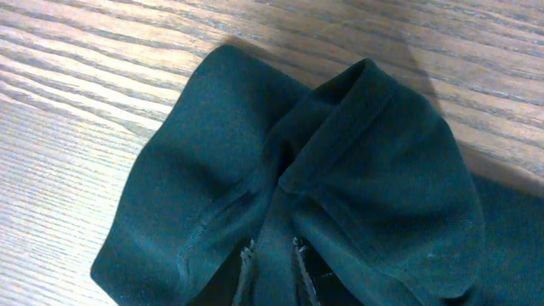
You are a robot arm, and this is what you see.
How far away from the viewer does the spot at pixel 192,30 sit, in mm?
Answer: About 155 mm
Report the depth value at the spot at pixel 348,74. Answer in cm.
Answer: About 14.6 cm
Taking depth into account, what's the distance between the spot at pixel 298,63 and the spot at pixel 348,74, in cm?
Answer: About 2.8 cm
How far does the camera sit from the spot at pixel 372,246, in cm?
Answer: About 14.2 cm
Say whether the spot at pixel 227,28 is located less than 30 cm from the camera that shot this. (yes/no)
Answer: Yes
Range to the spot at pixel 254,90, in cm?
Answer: About 14.8 cm
